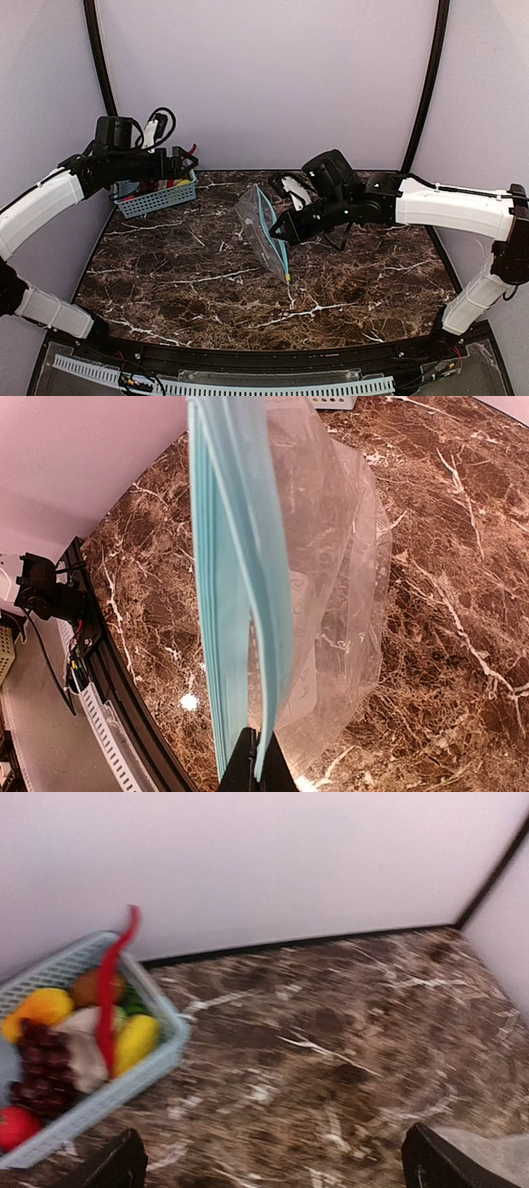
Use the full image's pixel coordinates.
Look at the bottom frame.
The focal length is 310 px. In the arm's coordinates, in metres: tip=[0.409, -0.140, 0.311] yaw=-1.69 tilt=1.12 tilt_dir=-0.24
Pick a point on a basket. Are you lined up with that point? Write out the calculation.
Basket: at (119, 1090)
Spot straight below the gripper: (215, 1184)
Gap right in the picture ≈ -0.121 m
Gap up in the picture ≈ 0.092 m
Picture right, in the arm's axes = (cos(yaw), sin(yaw)) = (cos(-1.69), sin(-1.69)) = (-0.119, -0.993)
Picture up, in the arm's axes = (-sin(yaw), cos(yaw)) = (0.993, -0.119)
Move = gap right × picture right + gap up × picture up = -0.121 × (-0.119, -0.993) + 0.092 × (0.993, -0.119) = (0.106, 0.109) m
Goal = tip + move = (0.409, -0.140) + (0.106, 0.109) = (0.515, -0.031) m
Distance to move = √(0.106² + 0.109²) = 0.152 m
Lined up (within 0.02 m)? 0.152 ≥ 0.02, so no
